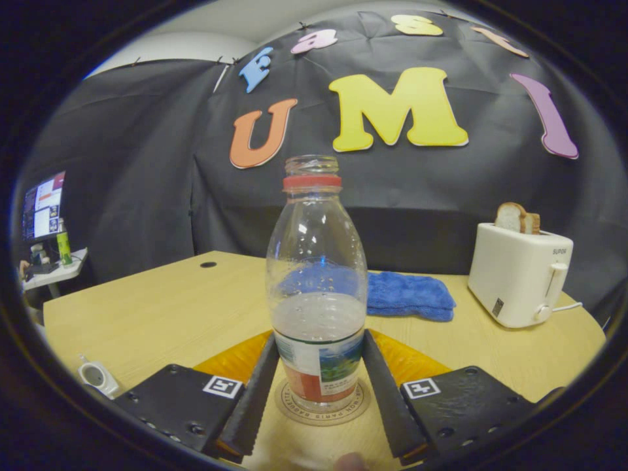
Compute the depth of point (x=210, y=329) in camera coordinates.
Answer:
About 27.2 cm.
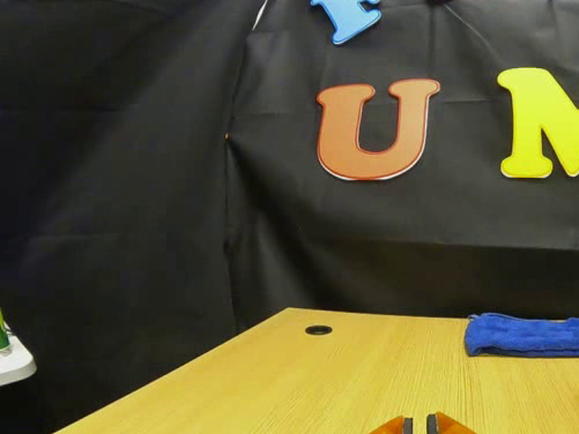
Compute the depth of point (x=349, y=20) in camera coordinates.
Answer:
About 97.5 cm.
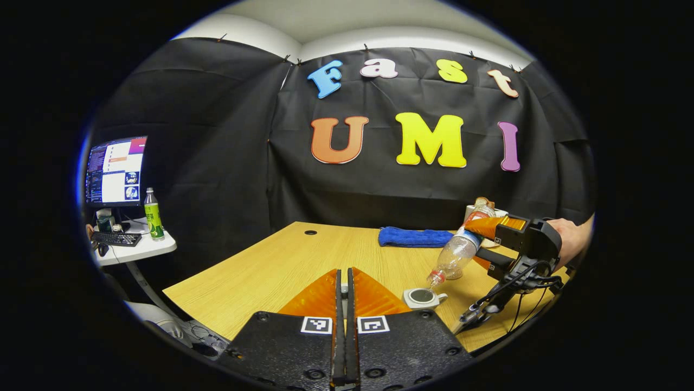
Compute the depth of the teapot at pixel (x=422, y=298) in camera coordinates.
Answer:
About 21.3 cm.
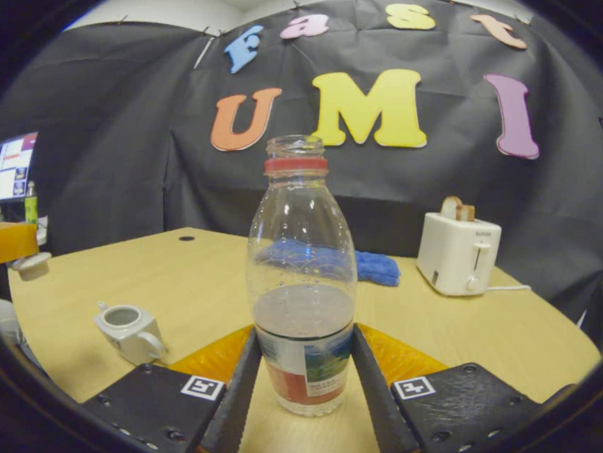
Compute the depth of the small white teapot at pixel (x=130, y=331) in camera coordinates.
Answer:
About 15.6 cm.
